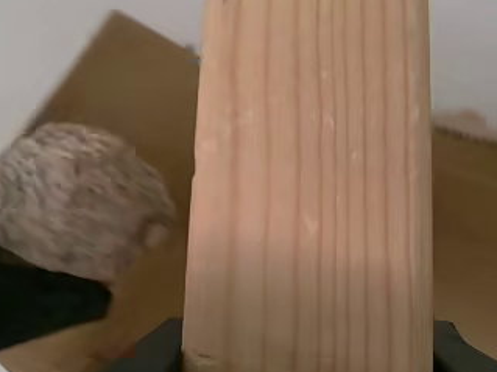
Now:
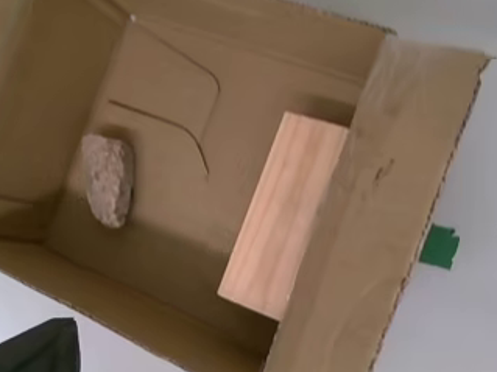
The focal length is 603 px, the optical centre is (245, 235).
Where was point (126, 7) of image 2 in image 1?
hidden
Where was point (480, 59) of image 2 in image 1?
out of view
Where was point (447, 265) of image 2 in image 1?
out of view
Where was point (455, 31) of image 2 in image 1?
out of view
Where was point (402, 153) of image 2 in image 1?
out of view
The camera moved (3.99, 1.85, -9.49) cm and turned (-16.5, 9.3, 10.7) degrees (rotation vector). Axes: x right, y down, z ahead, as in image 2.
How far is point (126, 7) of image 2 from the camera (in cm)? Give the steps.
In image 1: hidden, so can't triangulate
Depth ≈ 45.5 cm
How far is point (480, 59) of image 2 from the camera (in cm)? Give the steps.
In image 1: out of view, so can't triangulate
Depth ≈ 23.3 cm
